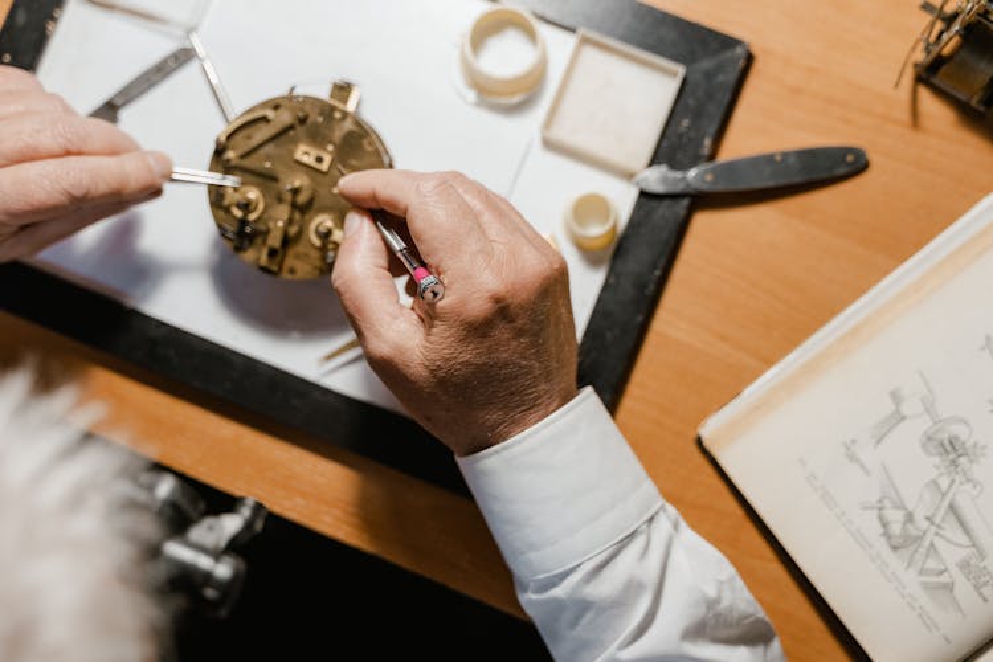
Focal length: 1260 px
> I need the width of the metal tool on table at (756, 171). Report lengths in cm.
2.0
> Please, the length of the metal tool on table at (756, 171)? Report lengths in cm.
14.6
> Please work out how wide the thin metal rod at (212, 77) is. Report lengths in cm.
0.8
> For this image, determine the depth of the brass hardware at (291, 180). Report lengths in cm.
76.9
> Depth of the metal tool on table at (756, 171) from the viewer? Report lengths in cm.
79.3
> How far away from the viewer does the white shirt cuff at (560, 490) sit? Report lengths in cm.
72.1
> Depth estimate for the thin metal rod at (212, 77), please. Report lengths in cm.
82.0
